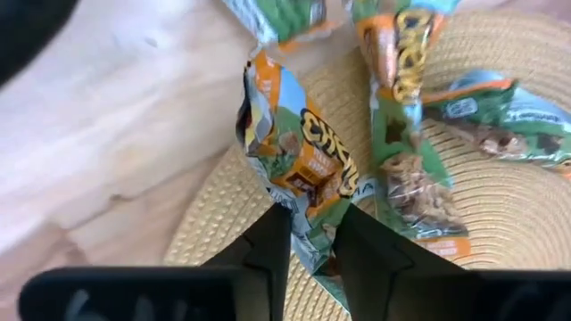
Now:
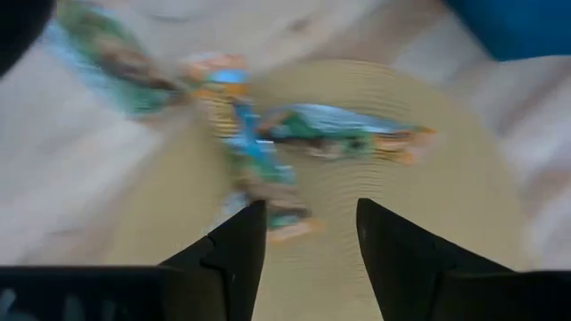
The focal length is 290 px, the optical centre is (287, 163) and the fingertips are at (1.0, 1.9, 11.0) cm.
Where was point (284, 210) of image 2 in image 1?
[431, 222]
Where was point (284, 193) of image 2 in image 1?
[436, 197]
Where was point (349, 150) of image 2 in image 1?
[534, 152]
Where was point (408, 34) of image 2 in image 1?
out of view
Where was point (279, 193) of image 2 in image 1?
[431, 195]
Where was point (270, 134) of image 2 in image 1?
[445, 109]
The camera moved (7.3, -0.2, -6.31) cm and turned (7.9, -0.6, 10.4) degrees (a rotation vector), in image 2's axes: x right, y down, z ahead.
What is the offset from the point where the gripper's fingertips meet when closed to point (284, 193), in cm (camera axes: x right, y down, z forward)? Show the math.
Match in image 1: (436, 197)
Lens distortion: small
Corrected for the turn = (436, 197) rotated by (-7.9, 0.6, -10.4) degrees = (450, 210)
Shift in x = 450 - 284 = 166 px
Pixels from centre = 450 - 287 = 163 px
Depth = (focal length · move right - pixels from centre · move ahead) / shift = (290 · 7.3 - 163 · (-6.31)) / 166 = (2117 - (-1028.53)) / 166 = 3145.53 / 166 = 18.9 cm
Right of the camera = (x - centre x) · depth / focal length = (284 - 287) · 18.9 / 290 = -0.2 cm
Down from the camera = (y - centre y) · depth / focal length = (193 - 163) · 18.9 / 290 = 2.0 cm
Offset = (right, down, depth) - fingertips = (-0.2, 2.0, 18.9) - (1.0, 1.9, 11.0) = (-1.2, 0.1, 7.9) cm
Would closing now pinch that exact spot? no
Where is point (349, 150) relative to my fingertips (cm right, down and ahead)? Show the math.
Match in image 1: (534, 152)
Lens distortion: small
Corrected for the turn = (534, 152) rotated by (-7.9, 0.6, -10.4) degrees = (535, 147)
Shift in x = 535 - 349 = 186 px
Pixels from centre = 535 - 287 = 248 px
Depth = (focal length · move right - pixels from centre · move ahead) / shift = (290 · 7.3 - 248 · (-6.31)) / 186 = (2117 - (-1564.88)) / 186 = 3681.88 / 186 = 19.8 cm
Right of the camera = (x - centre x) · depth / focal length = (349 - 287) · 19.8 / 290 = 4.2 cm
Down from the camera = (y - centre y) · depth / focal length = (150 - 163) · 19.8 / 290 = -0.9 cm
Offset = (right, down, depth) - fingertips = (4.2, -0.9, 19.8) - (1.0, 1.9, 11.0) = (3.2, -2.8, 8.8) cm
Would closing now pinch that exact spot? no
